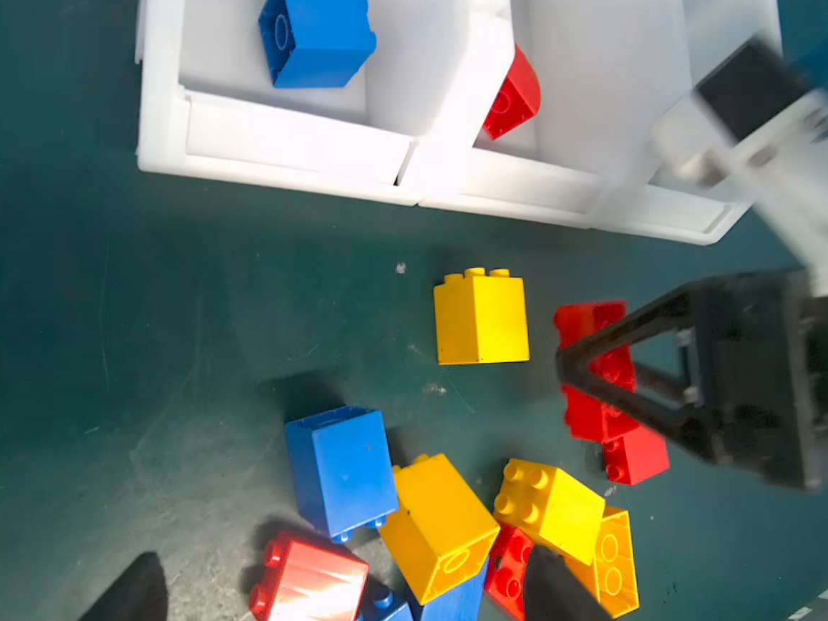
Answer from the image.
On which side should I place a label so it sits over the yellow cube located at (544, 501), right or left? right
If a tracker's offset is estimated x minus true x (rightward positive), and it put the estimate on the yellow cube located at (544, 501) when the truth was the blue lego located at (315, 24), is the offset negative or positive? positive
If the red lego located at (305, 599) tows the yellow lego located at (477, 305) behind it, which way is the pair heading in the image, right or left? left
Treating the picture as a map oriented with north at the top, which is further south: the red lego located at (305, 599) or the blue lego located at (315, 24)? the red lego
